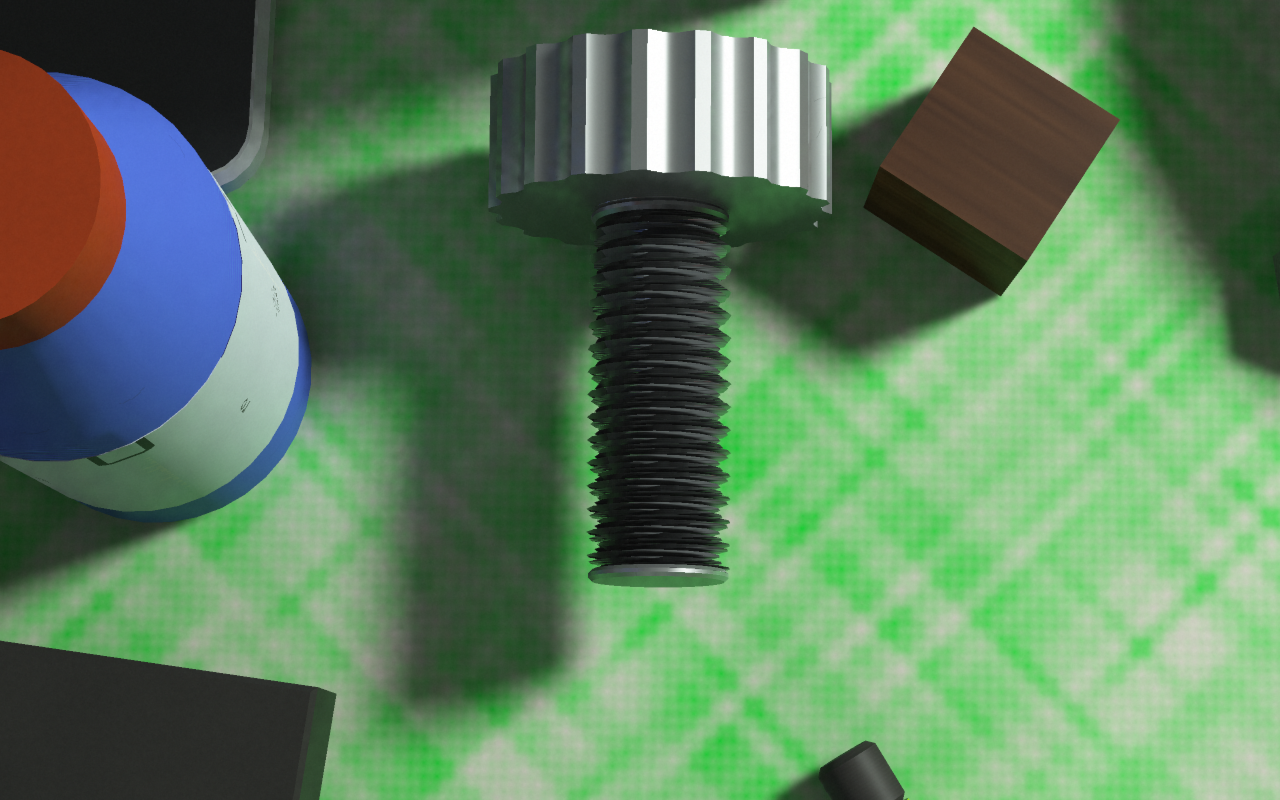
viewer distance to the block at <988, 161> - 0.342 meters.
point <351, 186> depth from viewpoint - 0.366 meters.
point <1245, 131> camera range - 0.368 meters.
